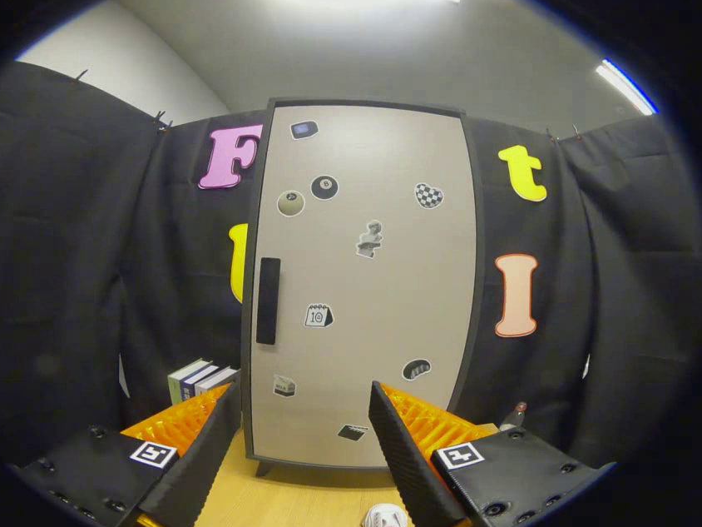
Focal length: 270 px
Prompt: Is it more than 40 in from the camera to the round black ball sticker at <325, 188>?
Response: no

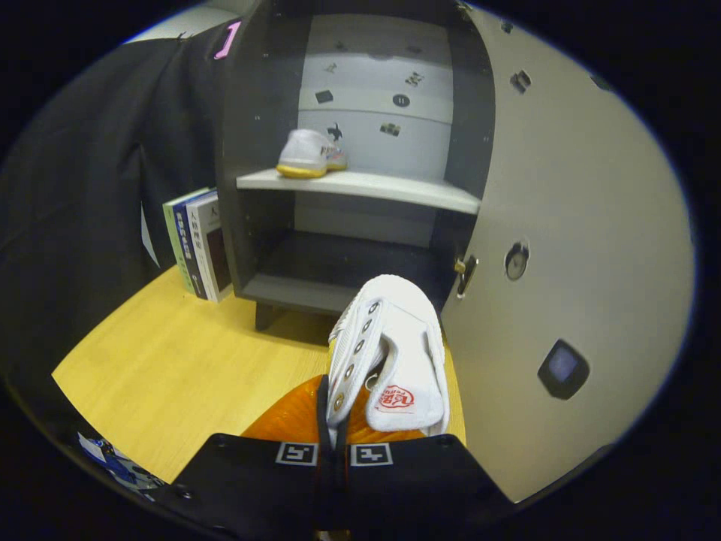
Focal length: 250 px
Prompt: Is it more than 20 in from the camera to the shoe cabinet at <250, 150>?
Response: no

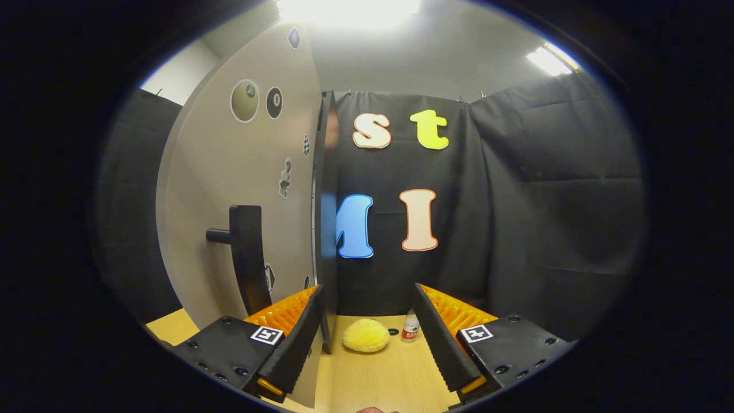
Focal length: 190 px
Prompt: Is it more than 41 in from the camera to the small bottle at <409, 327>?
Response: no

